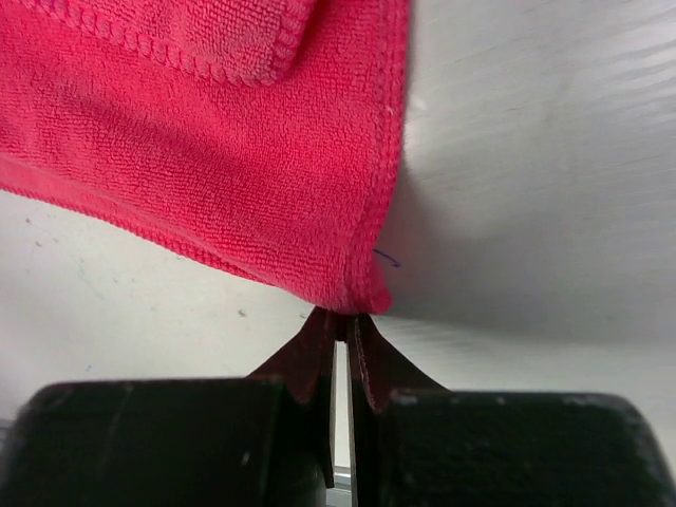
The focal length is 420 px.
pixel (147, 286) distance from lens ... 199mm.
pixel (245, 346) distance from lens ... 197mm.
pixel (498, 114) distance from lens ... 97mm.
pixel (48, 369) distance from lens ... 328mm.
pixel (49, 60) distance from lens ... 134mm.
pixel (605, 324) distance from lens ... 119mm.
